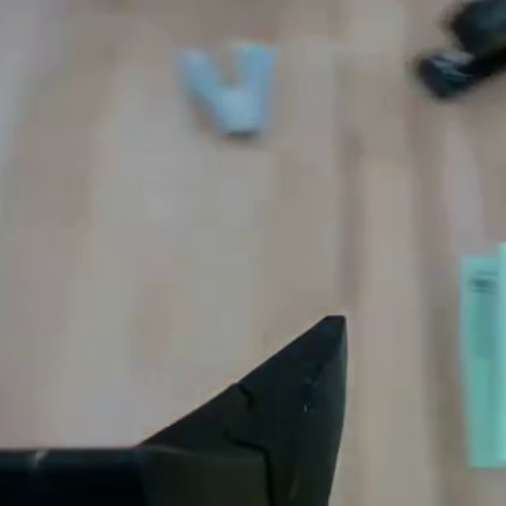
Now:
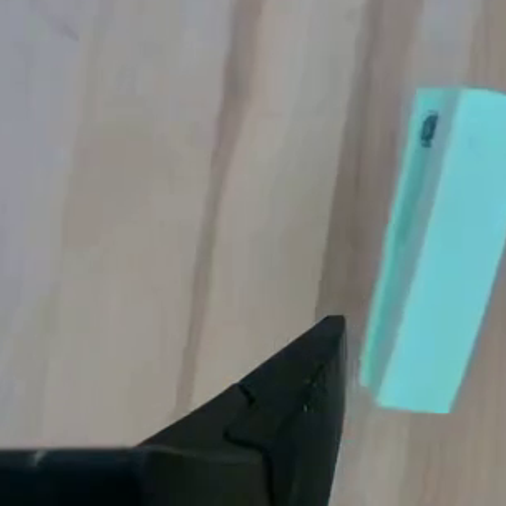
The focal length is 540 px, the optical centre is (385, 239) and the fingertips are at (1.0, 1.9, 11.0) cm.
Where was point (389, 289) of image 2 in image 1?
[479, 385]
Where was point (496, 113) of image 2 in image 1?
out of view
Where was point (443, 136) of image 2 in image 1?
[497, 273]
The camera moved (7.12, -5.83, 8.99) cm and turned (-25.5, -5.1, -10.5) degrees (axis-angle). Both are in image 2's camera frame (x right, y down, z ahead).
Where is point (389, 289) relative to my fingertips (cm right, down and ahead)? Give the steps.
Same point in image 1: (479, 385)
Lens distortion: small
Without the rotation = (479, 385) rotated by (25.5, 5.1, 10.5) degrees = (521, 161)
Parallax in x = 521 - 389 = 132 px
Pixels from centre = 521 - 385 = 136 px
Depth = (focal length * move right - pixels from centre * move ahead) / parallax = (540 * 7.12 - 136 * 8.99) / 132 = (3844.8 - 1222.64) / 132 = 2622.16 / 132 = 19.9 cm
Right of the camera = (x - centre x) * depth / focal length = (389 - 385) * 19.9 / 540 = 0.1 cm
Down from the camera = (y - centre y) * depth / focal length = (289 - 239) * 19.9 / 540 = 1.8 cm
Offset = (right, down, depth) - fingertips = (0.1, 1.8, 19.9) - (1.0, 1.9, 11.0) = (-0.9, -0.1, 8.9) cm
Would closing now pinch that exact spot? no
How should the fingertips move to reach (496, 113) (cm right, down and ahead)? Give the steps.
Same point in image 1: out of view, so can't triangulate
Estimated depth ≈ 16.4 cm
Right of the camera = (x - centre x) * depth / focal length = (496 - 385) * 16.4 / 540 = 3.4 cm
Down from the camera = (y - centre y) * depth / focal length = (113 - 239) * 16.4 / 540 = -3.8 cm
Offset = (right, down, depth) - fingertips = (3.4, -3.8, 16.4) - (1.0, 1.9, 11.0) = (2.4, -5.7, 5.4) cm
Would closing now pinch that exact spot? no
